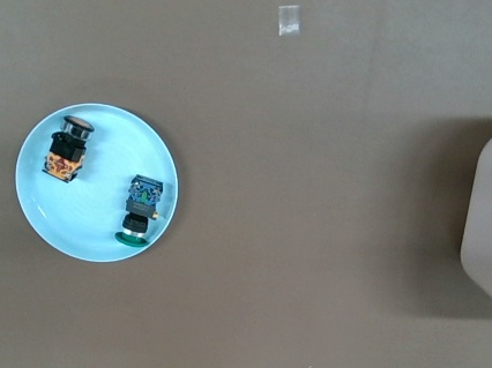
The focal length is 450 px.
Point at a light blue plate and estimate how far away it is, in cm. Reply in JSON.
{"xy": [76, 215], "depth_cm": 53.8}
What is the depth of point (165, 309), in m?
0.576
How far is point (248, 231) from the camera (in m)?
0.545
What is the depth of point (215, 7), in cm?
47.1
